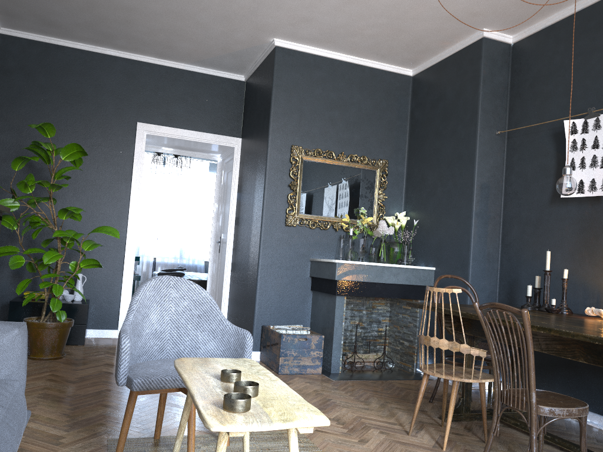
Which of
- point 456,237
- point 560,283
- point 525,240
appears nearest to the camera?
point 560,283

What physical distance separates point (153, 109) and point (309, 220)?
2.17 meters

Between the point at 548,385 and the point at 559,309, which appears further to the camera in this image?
the point at 548,385

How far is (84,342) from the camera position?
485cm

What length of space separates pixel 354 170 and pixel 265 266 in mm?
1307

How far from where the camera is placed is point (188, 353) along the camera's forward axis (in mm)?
2641

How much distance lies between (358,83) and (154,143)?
2.63 meters

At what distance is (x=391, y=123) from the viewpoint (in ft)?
17.6

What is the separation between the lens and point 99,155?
214 inches

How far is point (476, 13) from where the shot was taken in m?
4.15

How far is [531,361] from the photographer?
219 cm

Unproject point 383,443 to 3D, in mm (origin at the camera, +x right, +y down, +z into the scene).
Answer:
(438, 1116, 2784)

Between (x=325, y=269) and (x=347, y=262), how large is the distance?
0.90ft

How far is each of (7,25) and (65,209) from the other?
7.23ft

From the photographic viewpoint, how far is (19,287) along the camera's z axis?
4297 mm

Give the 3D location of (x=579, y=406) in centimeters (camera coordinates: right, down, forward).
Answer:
(121, 75, 227)

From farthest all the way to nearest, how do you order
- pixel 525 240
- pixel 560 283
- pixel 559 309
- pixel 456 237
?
pixel 456 237
pixel 525 240
pixel 560 283
pixel 559 309

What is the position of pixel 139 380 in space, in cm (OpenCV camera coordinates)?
(-67, 60, 215)

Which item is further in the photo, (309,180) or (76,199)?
(76,199)

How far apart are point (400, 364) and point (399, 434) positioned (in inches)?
80.6

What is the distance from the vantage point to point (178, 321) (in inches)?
104

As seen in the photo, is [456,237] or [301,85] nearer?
[456,237]

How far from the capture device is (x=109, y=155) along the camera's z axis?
215 inches
